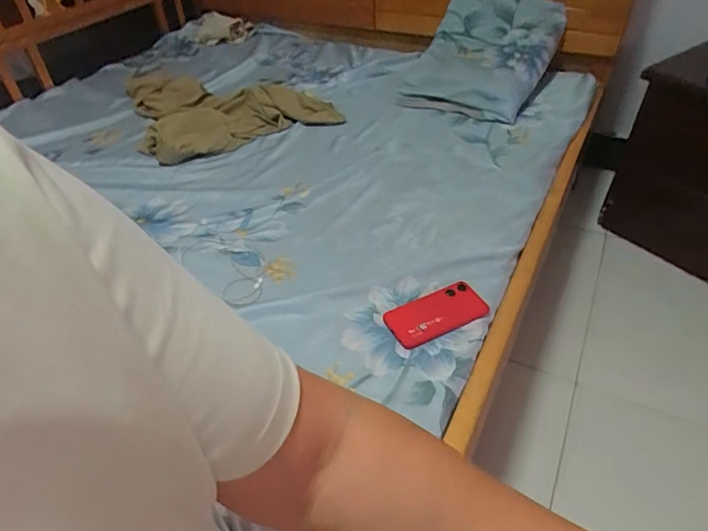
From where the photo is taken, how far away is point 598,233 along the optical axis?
1538 mm

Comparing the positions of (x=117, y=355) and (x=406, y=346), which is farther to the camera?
(x=406, y=346)

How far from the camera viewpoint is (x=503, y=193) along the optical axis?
994 mm

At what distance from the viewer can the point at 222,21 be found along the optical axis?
72.54 inches

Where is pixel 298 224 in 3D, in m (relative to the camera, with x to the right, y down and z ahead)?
(-0.110, -0.083, 0.977)

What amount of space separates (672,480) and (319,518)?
108.8 cm

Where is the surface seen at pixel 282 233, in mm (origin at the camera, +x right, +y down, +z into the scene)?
(-141, -63, 964)

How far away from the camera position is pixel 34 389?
0.535ft

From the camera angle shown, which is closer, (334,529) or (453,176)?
(334,529)

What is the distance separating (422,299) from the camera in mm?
780

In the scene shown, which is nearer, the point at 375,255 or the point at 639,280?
the point at 375,255

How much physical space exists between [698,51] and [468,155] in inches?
36.51

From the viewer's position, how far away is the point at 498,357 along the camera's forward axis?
0.719 metres

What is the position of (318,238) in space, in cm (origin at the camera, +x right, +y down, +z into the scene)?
(-6.9, -5.2, 94.4)

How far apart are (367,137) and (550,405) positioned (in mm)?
803

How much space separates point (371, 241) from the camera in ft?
2.987

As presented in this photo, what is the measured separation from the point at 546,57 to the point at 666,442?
107.2cm

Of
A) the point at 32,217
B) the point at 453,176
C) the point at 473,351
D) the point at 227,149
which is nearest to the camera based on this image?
the point at 32,217

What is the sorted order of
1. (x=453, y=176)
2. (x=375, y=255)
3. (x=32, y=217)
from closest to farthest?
(x=32, y=217), (x=375, y=255), (x=453, y=176)

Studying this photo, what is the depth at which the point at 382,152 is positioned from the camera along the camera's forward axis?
1.086 metres

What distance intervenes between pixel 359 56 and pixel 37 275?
167.4 cm

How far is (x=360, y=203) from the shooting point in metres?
1.010

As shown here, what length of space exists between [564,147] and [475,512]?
1.023 metres
